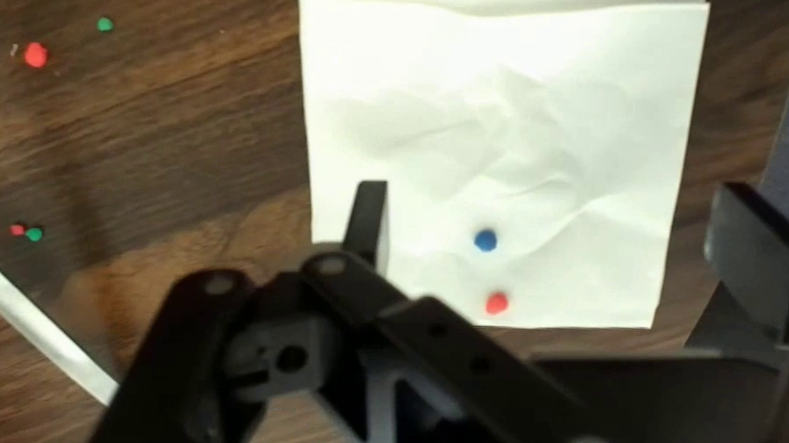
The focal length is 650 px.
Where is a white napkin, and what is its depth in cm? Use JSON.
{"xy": [498, 99], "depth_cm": 20.3}
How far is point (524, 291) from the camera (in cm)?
23.1
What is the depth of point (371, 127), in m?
0.21
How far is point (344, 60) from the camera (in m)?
0.20
